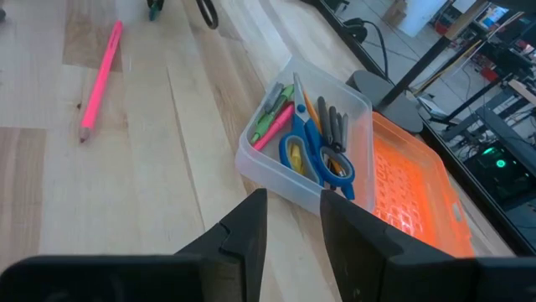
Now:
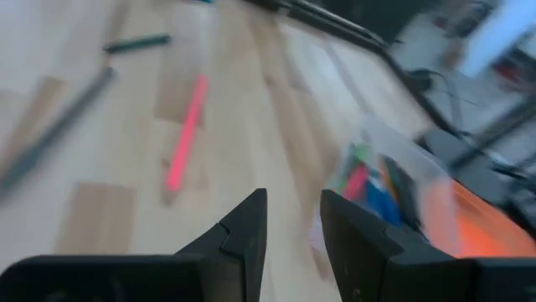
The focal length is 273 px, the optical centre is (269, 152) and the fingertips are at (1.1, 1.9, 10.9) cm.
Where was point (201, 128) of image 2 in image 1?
[120, 73]
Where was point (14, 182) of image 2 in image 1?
out of view
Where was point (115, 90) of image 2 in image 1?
[10, 35]
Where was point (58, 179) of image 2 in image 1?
out of view
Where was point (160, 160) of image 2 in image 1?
[72, 103]
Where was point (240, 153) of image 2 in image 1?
[164, 95]
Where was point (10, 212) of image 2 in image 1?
out of view
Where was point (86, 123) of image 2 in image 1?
out of view
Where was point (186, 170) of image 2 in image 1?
[103, 112]
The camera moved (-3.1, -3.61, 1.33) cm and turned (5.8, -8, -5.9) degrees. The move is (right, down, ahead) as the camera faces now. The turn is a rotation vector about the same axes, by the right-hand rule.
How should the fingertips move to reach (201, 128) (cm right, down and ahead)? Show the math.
Match in image 1: (120, 73)
Lens distortion: small
With the camera's turn undone = (120, 73) rotated by (-5.8, 8, 5.9) degrees = (176, 94)
Disparity in y = 94 - 128 = -34 px
Pixels from centre = 94 - 152 = -58 px
Depth = (focal length · move down - pixels from centre · move ahead) / disparity = (273 · (-3.61) - (-58) · 1.33) / (-34) = (-985.53 - (-77.14)) / (-34) = -908.39 / (-34) = 26.7 cm
Right of the camera = (x - centre x) · depth / focal length = (201 - 269) · 26.7 / 273 = -6.7 cm
Down from the camera = (y - centre y) · depth / focal length = (128 - 152) · 26.7 / 273 = -2.3 cm
Offset = (right, down, depth) - fingertips = (-6.7, -2.3, 26.7) - (1.1, 1.9, 10.9) = (-7.8, -4.2, 15.8) cm
Between the fingers? no
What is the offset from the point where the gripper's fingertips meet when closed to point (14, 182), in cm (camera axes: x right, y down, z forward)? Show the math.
Match in image 1: out of view, so can't triangulate
Depth ≈ 16.3 cm
Right of the camera ≈ -15.4 cm
Down from the camera ≈ 1.8 cm
Offset = (right, down, depth) - fingertips = (-15.4, 1.8, 16.3) - (1.1, 1.9, 10.9) = (-16.5, -0.1, 5.4) cm
Between the fingers? no
